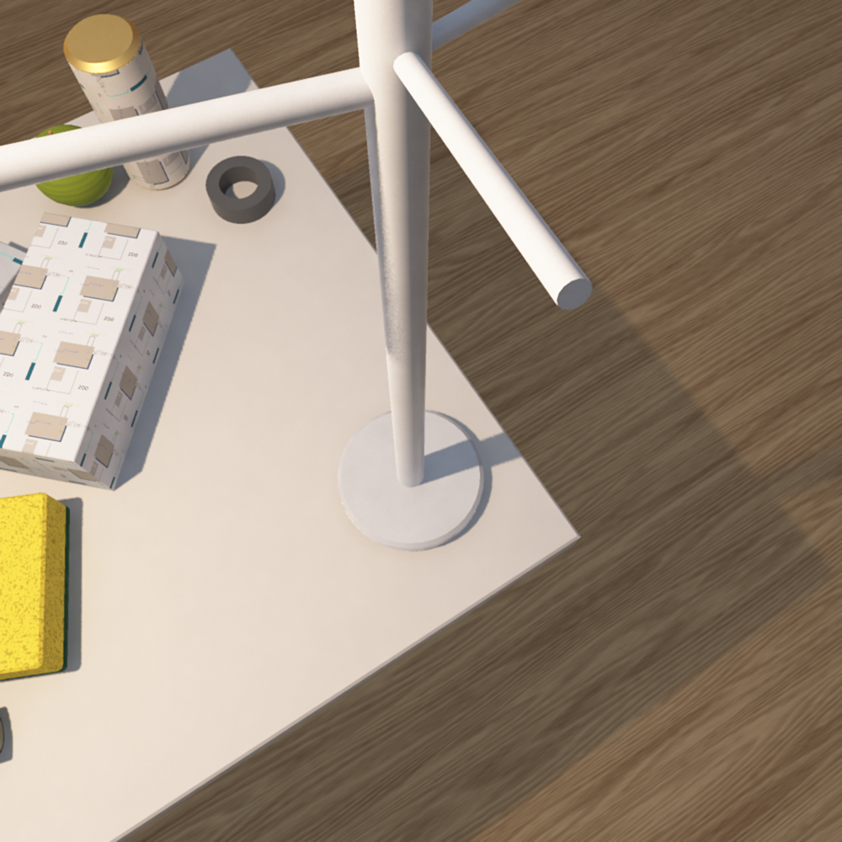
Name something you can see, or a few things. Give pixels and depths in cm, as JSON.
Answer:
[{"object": "can", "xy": [122, 87], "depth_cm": 55.0}]

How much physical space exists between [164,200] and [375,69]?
0.505 m

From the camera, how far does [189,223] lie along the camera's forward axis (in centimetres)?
64.4

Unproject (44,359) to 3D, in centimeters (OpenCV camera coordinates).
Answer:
(-25.2, -4.1, 52.2)

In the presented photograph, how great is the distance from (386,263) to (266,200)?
1.275ft

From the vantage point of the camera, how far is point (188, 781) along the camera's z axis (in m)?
0.494

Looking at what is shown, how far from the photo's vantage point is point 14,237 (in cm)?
63.9

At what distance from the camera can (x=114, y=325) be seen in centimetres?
53.2

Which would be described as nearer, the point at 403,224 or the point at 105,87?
the point at 403,224

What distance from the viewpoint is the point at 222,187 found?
0.647m

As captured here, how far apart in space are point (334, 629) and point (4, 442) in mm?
246

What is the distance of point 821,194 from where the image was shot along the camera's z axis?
5.532ft

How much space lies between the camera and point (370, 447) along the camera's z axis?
56.0cm

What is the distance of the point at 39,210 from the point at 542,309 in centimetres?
109.3

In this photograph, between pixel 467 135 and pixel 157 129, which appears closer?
pixel 467 135

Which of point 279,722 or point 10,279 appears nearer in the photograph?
point 279,722

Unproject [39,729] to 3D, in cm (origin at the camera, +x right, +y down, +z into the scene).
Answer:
(-24.7, 19.9, 50.5)

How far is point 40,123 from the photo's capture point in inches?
68.92
